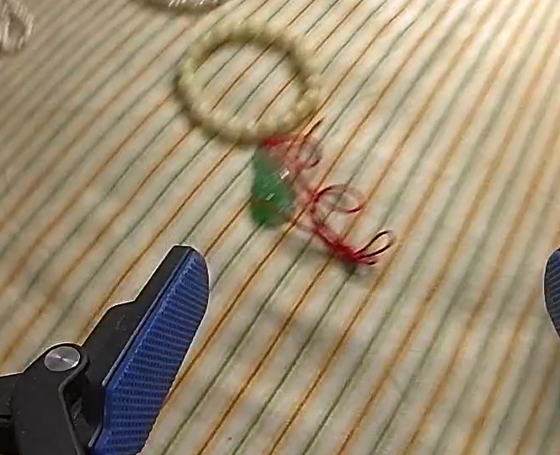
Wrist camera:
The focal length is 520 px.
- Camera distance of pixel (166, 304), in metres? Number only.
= 0.098
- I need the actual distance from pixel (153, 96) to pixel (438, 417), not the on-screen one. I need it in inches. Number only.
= 6.5
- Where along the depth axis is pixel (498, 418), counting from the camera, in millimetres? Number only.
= 163
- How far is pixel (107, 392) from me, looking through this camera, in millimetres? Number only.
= 76
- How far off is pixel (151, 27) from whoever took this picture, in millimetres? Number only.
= 224
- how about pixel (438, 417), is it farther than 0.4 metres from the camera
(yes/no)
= No
